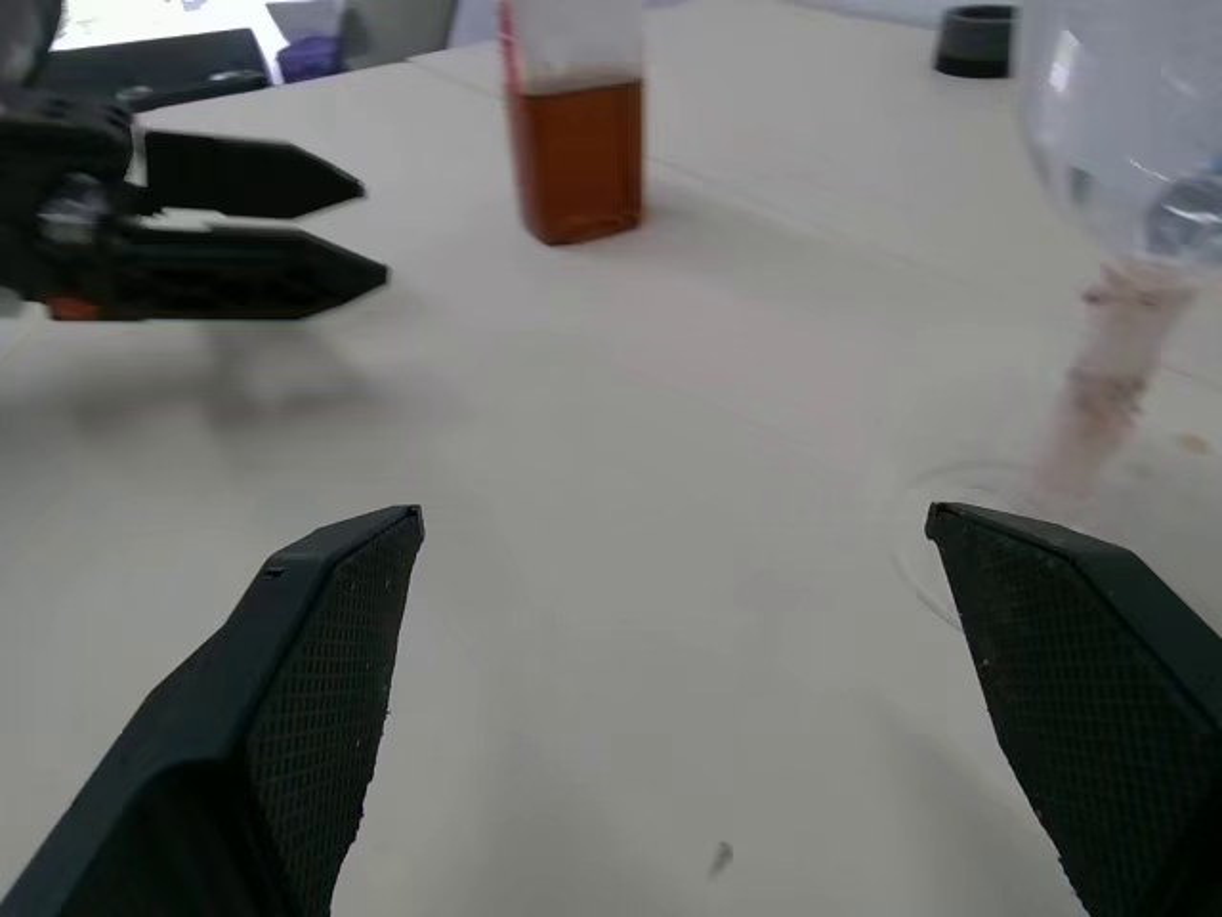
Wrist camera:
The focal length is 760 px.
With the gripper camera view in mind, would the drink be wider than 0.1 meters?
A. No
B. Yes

A

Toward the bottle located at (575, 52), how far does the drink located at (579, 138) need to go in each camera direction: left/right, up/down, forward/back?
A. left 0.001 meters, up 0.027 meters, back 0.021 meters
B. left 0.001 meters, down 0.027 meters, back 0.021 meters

A

